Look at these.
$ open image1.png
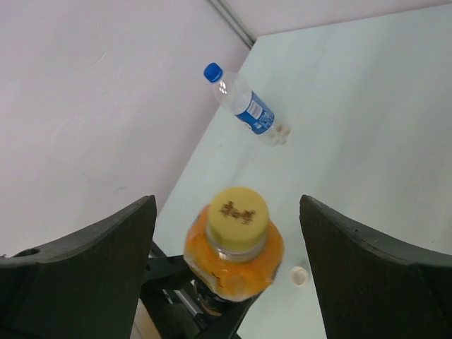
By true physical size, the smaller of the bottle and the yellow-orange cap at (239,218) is the yellow-orange cap.
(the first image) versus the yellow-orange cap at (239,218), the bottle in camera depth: farther
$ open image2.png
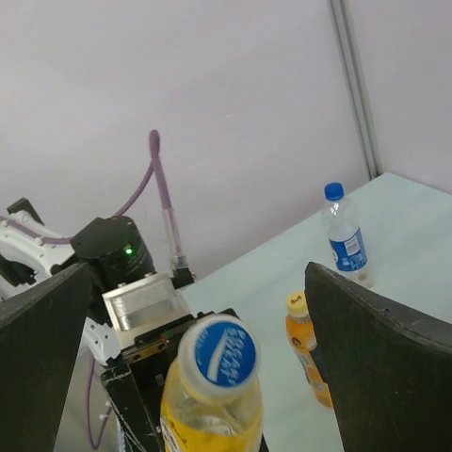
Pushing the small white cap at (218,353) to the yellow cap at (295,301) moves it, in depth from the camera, farther
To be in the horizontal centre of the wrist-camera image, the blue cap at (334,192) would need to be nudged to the left.
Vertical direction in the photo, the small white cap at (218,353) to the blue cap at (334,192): up.
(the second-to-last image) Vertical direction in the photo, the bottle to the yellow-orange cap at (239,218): down.
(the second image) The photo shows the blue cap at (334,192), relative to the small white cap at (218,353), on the right.
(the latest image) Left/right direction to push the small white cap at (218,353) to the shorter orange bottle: right.
